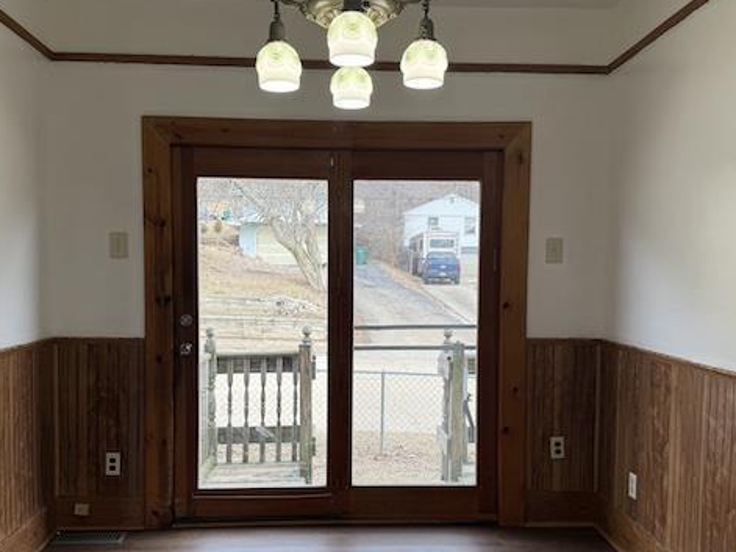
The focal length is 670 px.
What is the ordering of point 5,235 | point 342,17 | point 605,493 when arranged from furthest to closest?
point 605,493, point 5,235, point 342,17

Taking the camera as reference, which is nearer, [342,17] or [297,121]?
[342,17]

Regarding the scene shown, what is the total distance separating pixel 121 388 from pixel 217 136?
4.50 feet

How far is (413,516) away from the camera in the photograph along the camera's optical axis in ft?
11.6

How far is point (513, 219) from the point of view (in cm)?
352

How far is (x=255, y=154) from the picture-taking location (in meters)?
3.48

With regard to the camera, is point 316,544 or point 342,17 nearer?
point 342,17

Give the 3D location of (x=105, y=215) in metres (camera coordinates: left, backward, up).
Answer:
(1.33, -3.41, 0.31)

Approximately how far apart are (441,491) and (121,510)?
167 centimetres

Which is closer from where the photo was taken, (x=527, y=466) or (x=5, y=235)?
(x=5, y=235)

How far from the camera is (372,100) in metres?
3.50

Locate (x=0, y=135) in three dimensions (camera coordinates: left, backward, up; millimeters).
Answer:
(1567, -2885, 597)

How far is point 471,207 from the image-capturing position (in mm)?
3568

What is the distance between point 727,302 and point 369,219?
68.3 inches

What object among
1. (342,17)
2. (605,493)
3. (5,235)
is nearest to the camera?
(342,17)

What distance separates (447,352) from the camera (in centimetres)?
357

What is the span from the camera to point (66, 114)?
3397 mm

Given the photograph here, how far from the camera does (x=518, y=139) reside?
3523 millimetres

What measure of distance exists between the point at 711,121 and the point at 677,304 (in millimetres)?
732

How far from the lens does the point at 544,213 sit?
3545 mm

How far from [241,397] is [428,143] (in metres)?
1.64

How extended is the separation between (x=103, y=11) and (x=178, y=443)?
7.23 feet

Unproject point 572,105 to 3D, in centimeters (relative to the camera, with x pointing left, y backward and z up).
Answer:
(-106, -355, 87)
